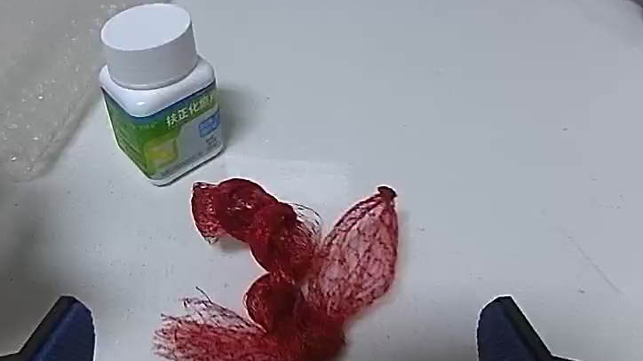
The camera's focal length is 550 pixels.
Prompt: How much jaw opening does the small white plastic bottle require, in centimeters? Number only.
Response: 4.5

Prompt: In this picture, how far from the camera is the small white plastic bottle, in centimeters? Number only.
Response: 20.6

Prompt: What's the overall length of the small white plastic bottle, in centimeters? Number only.
Response: 7.4

